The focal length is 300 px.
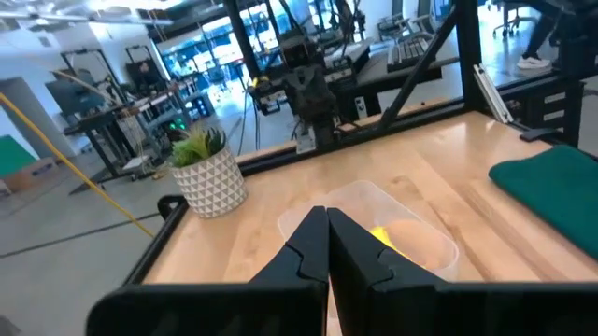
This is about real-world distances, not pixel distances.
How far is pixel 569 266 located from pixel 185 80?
16.050 feet

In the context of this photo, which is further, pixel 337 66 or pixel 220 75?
pixel 220 75

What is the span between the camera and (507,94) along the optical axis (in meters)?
0.684

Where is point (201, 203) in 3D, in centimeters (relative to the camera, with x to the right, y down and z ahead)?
(-20.1, 6.6, 60.7)

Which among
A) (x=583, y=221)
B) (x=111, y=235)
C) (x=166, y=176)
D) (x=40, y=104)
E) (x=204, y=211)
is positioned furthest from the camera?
(x=40, y=104)

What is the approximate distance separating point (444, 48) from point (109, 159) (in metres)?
4.067

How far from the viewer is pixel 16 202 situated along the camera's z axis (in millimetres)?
4258

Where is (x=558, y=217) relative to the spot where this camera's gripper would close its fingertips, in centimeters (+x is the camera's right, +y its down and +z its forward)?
(28.0, 3.4, 22.8)

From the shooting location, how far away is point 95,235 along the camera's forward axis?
104.31 inches

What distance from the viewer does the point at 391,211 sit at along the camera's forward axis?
1.331 ft

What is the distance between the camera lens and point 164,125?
13.687 feet

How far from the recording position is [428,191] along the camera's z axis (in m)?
0.478

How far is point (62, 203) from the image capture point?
383.2 centimetres

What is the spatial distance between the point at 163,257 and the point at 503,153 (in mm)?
623

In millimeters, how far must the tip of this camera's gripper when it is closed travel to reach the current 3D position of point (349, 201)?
317

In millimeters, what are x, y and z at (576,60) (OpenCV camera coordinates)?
(610, -245, 664)

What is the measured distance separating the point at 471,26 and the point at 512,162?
34.7cm

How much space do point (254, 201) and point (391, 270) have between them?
58.6 centimetres

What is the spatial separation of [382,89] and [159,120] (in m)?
3.720

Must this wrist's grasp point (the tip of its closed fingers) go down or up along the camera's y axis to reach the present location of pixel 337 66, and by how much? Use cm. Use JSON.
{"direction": "up", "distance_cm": 20.4}

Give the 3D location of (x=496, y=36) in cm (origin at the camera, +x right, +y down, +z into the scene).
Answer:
(241.8, -166.3, 370.9)

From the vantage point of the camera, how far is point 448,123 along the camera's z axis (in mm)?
675

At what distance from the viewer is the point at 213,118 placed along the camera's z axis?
4.679 meters

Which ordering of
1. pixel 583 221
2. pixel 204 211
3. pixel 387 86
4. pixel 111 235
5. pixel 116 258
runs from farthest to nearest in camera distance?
1. pixel 111 235
2. pixel 116 258
3. pixel 387 86
4. pixel 204 211
5. pixel 583 221

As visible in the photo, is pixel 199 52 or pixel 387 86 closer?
pixel 387 86

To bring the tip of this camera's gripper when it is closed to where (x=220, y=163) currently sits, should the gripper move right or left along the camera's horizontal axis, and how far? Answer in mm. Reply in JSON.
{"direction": "left", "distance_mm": 170}
